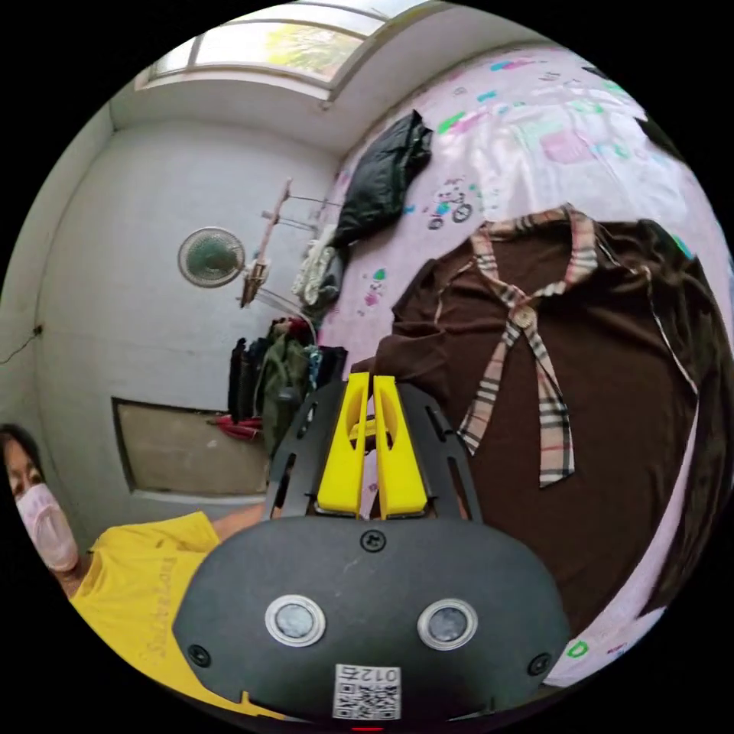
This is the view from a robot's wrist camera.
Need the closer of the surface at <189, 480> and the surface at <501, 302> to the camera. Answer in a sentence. The surface at <501, 302> is closer.
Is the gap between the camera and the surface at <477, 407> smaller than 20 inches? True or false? True
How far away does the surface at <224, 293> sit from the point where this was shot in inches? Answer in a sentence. The depth is 57.8 inches.
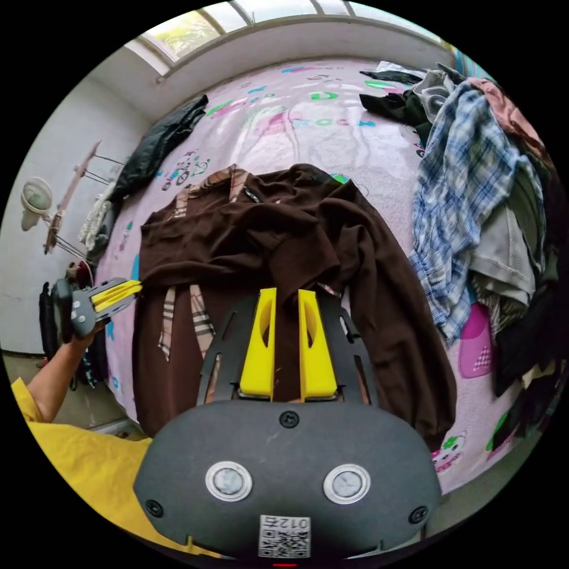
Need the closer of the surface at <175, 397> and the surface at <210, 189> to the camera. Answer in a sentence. The surface at <175, 397> is closer.
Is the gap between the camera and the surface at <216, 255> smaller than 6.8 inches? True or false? False
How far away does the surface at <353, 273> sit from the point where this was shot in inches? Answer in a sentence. The depth is 8.8 inches.
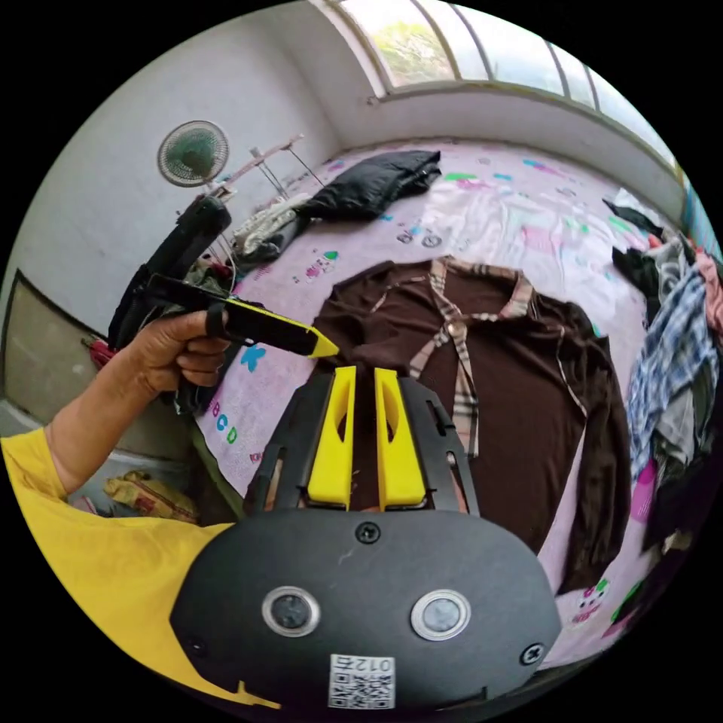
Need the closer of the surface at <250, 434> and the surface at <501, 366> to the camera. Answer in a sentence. The surface at <501, 366> is closer.
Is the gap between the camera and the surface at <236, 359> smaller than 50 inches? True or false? True
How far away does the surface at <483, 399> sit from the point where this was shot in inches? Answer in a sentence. The depth is 13.7 inches.
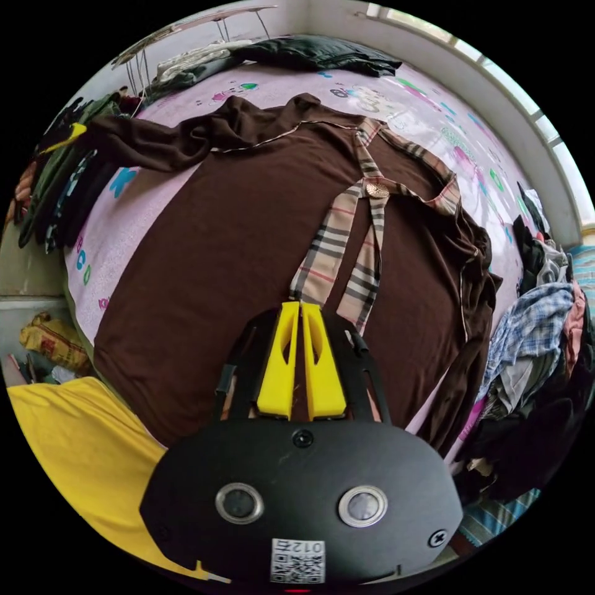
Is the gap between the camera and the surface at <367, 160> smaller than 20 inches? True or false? True
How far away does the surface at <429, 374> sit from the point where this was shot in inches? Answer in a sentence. The depth is 9.7 inches.
